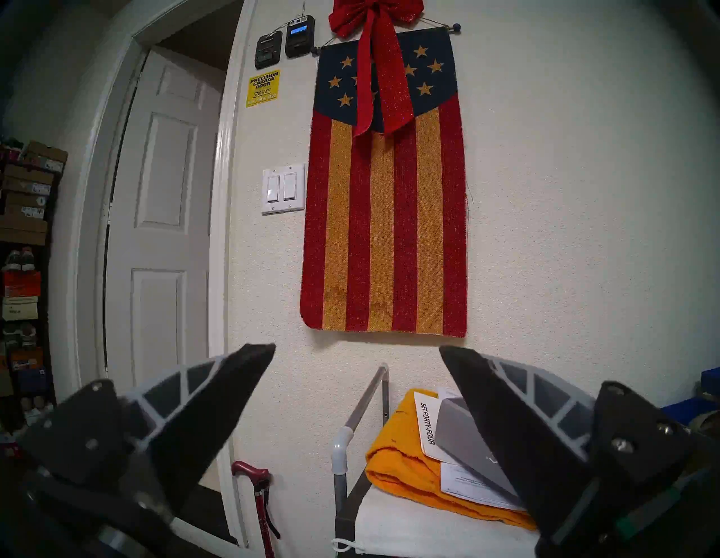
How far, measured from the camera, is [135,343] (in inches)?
43.21

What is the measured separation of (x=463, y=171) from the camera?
1.730 ft

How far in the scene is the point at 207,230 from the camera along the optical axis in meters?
1.349

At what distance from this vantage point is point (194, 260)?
1.295 m

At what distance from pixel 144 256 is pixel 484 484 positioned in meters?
1.459

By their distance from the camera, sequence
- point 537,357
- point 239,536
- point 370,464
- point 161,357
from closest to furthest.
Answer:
point 370,464
point 537,357
point 239,536
point 161,357

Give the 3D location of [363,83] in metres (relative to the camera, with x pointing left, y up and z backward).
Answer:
(-0.012, 0.428, -0.565)

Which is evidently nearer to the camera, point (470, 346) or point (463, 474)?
point (463, 474)

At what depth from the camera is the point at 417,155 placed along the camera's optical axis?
1.823 feet

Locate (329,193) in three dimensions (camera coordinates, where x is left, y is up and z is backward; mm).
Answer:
(62, 185, -602)

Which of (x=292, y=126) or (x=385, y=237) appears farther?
(x=292, y=126)

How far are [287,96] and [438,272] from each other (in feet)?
1.930

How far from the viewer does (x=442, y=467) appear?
22.4 cm

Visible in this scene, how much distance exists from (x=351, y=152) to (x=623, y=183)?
572mm

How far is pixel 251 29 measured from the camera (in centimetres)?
72.2

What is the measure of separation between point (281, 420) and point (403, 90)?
2.564 ft

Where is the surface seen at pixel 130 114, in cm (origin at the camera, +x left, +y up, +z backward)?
(109.3, 78.1, -107.4)

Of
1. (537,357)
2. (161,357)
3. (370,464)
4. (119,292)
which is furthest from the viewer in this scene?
(161,357)

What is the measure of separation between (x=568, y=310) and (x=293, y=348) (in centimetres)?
56.7

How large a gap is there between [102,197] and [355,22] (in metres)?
1.233

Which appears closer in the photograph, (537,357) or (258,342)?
(537,357)

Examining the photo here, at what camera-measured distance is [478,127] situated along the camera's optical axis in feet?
1.748

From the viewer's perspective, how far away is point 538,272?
0.490m
